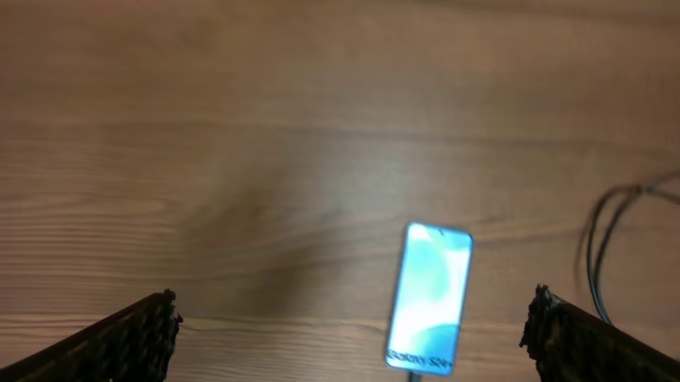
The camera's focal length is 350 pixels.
### How far does the arm still need to advance before the fingertips are even with the phone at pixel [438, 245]?
A) 245 millimeters
B) 146 millimeters
C) 87 millimeters
A) 245 millimeters

### What side-to-side motion aligns the claw with the phone?
A) right 107 millimeters
B) left 107 millimeters
A) right 107 millimeters

